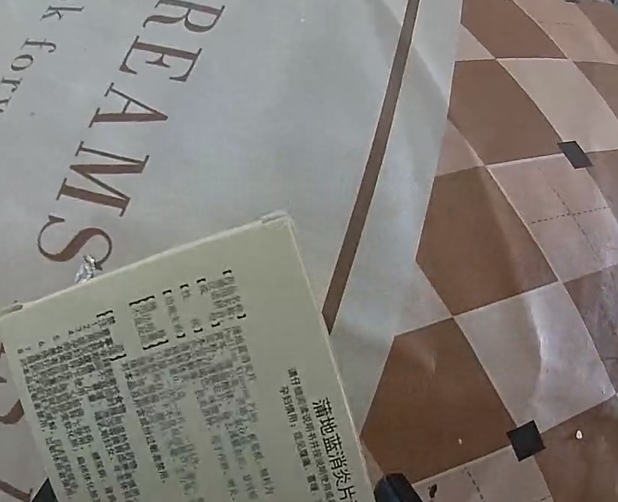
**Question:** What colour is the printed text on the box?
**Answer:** Black

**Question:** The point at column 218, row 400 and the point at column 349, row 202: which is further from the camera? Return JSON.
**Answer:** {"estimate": "point at column 349, row 202"}

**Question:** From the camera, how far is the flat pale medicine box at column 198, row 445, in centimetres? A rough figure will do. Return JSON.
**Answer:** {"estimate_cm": 15}

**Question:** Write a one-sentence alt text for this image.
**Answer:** A box printed with Chinese text lies on a patterned covering, seen from above by a gripper camera.

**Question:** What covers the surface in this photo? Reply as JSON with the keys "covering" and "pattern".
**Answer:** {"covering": "tablecloth", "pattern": "checks beside a plain area with large lettering"}

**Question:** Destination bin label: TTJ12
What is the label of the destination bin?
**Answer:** The destination bin is labelled TTJ12.

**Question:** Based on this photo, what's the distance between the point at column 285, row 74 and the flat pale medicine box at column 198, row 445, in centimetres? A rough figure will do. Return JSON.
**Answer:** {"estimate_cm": 20}

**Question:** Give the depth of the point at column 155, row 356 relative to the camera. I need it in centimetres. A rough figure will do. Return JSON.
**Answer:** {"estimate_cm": 15}

